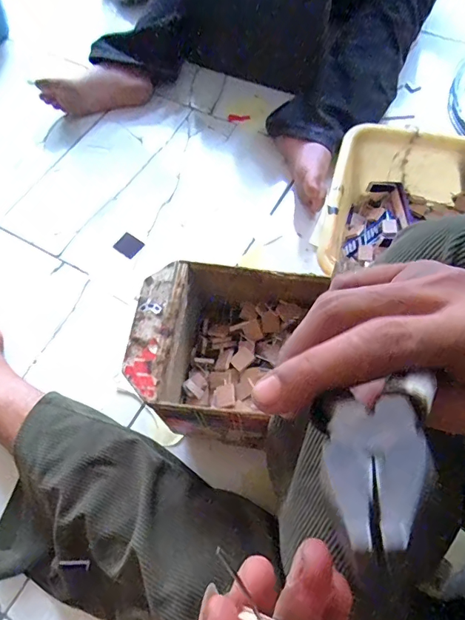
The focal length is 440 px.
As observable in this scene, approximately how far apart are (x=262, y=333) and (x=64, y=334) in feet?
1.03

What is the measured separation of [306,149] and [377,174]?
0.377 ft

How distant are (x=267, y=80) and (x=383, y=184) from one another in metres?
0.33

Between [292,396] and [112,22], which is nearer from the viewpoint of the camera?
[292,396]

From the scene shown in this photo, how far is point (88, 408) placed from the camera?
1.842 ft

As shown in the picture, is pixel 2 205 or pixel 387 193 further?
pixel 2 205

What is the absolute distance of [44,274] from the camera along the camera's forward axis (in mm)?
686

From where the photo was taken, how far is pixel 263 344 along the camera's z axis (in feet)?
1.69

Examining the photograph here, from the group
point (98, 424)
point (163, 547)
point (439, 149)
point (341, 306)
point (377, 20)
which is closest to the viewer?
point (341, 306)

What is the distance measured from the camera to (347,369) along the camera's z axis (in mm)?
144

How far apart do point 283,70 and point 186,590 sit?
793mm

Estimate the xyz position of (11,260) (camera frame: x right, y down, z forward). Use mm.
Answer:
(-350, -79, 699)

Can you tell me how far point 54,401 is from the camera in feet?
1.77

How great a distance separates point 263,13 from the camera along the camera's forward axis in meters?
0.71

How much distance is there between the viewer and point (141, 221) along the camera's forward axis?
0.73 m

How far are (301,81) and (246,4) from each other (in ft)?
0.49

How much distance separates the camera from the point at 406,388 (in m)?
0.14

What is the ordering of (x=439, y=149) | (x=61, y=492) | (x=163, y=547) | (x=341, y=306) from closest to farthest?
(x=341, y=306) < (x=163, y=547) < (x=61, y=492) < (x=439, y=149)

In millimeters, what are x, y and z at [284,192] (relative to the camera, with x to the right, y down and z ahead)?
(87, -195, 735)

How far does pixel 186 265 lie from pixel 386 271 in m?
0.30

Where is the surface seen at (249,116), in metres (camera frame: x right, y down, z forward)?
(0.031, -0.355, 0.809)

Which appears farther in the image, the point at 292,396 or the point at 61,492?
the point at 61,492

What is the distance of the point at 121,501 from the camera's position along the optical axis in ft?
1.53
